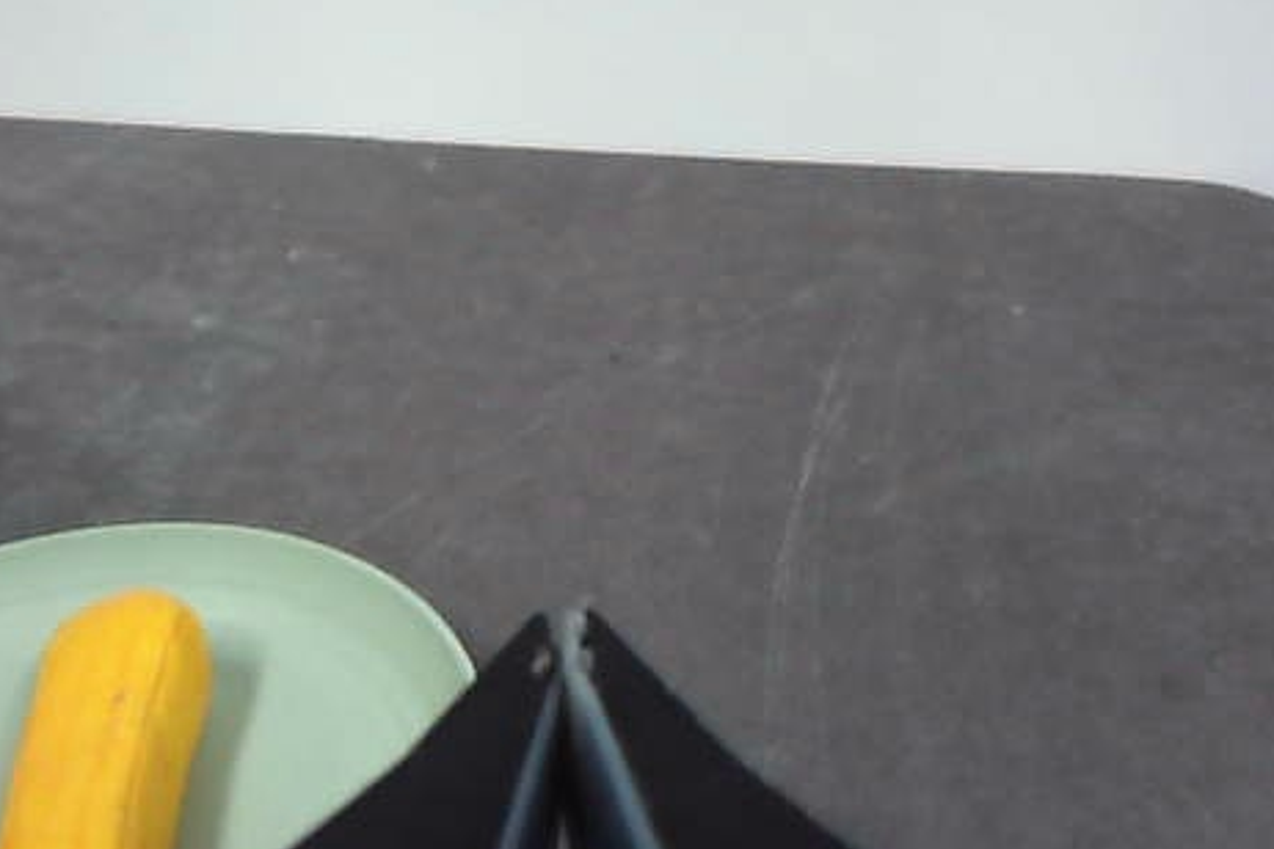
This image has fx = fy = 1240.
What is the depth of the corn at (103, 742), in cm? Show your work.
True span ~ 4.1 cm
Opposite edges: (23, 723), (192, 764)
Span in the image = sqrt((192 - 23)**2 + (764 - 723)**2) = 174 px
Distance = focal length * true span / span in the image = 1240 * 4.1 / 174 = 29.2 cm
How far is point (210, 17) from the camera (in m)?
0.78
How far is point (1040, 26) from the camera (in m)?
0.73
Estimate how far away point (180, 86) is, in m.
0.81
